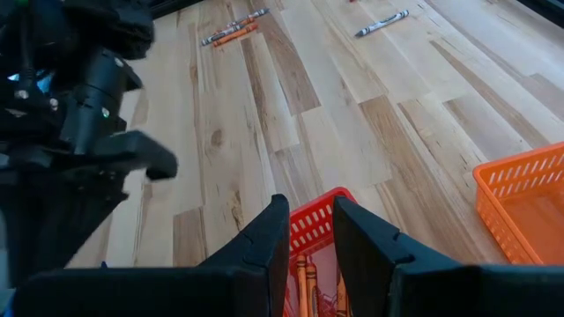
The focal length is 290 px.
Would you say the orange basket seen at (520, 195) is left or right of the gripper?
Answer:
right
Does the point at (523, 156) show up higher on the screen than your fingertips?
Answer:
yes
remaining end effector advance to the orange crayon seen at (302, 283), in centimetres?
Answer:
around 10.9 cm
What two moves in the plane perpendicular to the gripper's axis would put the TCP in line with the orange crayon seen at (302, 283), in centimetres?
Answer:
right by 0.3 cm and down by 14.5 cm
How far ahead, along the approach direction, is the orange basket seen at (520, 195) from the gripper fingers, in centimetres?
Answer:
around 13.6 cm
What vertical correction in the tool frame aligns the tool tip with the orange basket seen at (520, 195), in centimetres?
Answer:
down by 6.8 cm
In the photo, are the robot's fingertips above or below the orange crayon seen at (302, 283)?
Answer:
above
